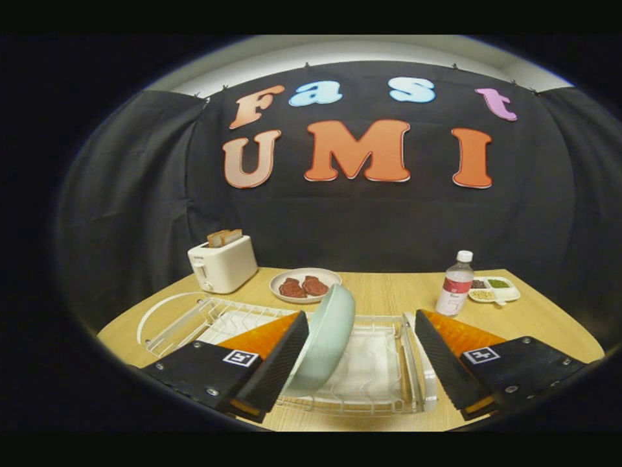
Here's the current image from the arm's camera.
[INFO] camera depth of the spot at pixel 427,113: 529 millimeters.
[INFO] viewer distance to the divided condiment dish at 495,290: 391 millimeters.
[INFO] the white toaster at 221,263 depth (from camera): 537 millimeters.
[INFO] the wooden table at 388,292 depth: 538 millimeters.
[INFO] the spot at pixel 234,353 vs the small bottle at 456,284 farther: The small bottle at 456,284.
[INFO] closest between the spot at pixel 503,291 and the spot at pixel 343,172: The spot at pixel 503,291.
